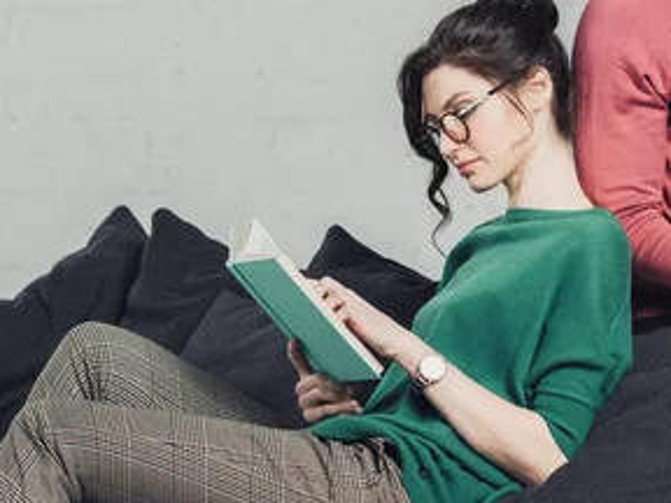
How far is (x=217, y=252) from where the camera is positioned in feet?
19.4

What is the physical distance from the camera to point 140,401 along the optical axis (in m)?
4.65

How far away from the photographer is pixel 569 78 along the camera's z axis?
455 centimetres

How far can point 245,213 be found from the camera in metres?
7.33

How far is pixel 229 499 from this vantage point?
4.12 metres

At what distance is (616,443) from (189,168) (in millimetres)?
3421

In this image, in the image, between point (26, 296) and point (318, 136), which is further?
point (318, 136)

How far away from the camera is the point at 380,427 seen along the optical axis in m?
4.18

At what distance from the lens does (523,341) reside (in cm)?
418

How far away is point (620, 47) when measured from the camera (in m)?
4.63

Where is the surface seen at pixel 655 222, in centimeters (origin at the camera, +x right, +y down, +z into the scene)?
(44, -4, 457)

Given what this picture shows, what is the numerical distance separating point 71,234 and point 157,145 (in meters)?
0.29

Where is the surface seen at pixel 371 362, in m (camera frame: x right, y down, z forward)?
(0.04, 0.14, 4.10)

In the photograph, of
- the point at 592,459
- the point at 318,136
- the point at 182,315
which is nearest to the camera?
the point at 592,459

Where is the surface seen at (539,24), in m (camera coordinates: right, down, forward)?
(0.28, -0.31, 4.50)

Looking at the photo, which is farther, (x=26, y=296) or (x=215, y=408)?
(x=26, y=296)

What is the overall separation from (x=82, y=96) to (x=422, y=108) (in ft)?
10.1

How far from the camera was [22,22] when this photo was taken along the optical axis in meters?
7.55

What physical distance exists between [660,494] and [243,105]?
11.3 feet

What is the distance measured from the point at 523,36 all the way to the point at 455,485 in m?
0.66

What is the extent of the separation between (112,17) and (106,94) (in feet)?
0.57

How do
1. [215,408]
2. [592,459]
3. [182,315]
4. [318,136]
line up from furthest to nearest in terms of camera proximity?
[318,136] > [182,315] > [215,408] > [592,459]

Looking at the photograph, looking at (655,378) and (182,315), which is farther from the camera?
(182,315)
